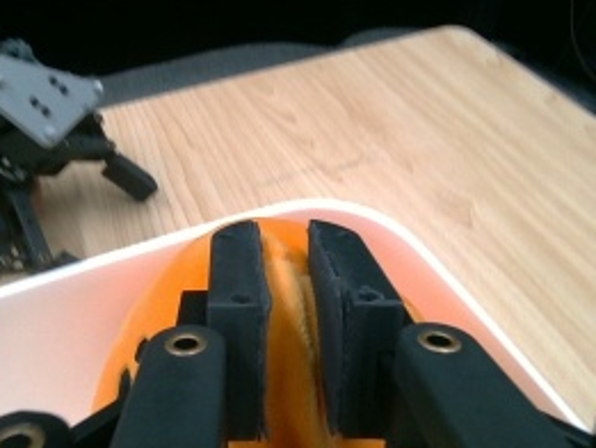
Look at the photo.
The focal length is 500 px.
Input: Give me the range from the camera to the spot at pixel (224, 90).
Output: approx. 47 cm
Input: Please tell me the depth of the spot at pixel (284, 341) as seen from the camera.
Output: approx. 9 cm
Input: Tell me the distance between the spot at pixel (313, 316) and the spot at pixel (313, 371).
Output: approx. 1 cm
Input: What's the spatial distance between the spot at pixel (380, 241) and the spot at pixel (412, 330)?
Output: approx. 9 cm
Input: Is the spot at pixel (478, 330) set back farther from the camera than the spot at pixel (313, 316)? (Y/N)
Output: Y
